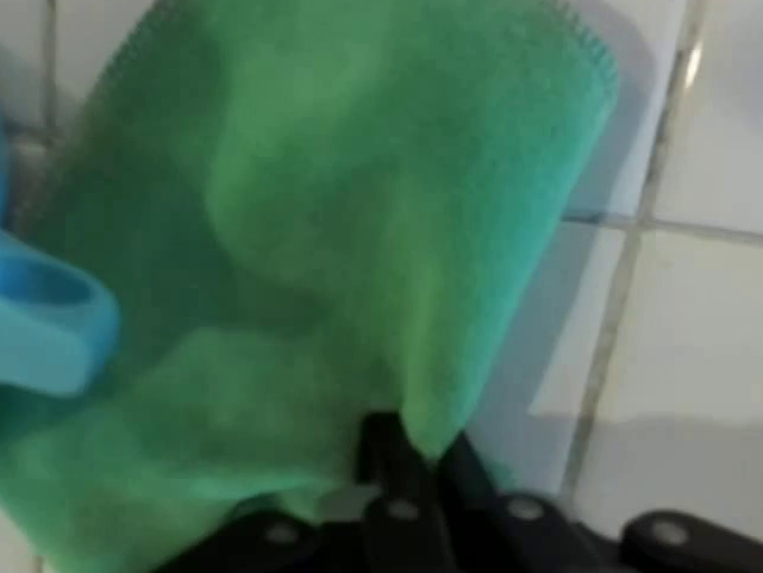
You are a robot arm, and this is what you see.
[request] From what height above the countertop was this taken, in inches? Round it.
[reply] The camera is at 7 in.
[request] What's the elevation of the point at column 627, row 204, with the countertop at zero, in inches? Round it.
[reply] It's 0 in up.
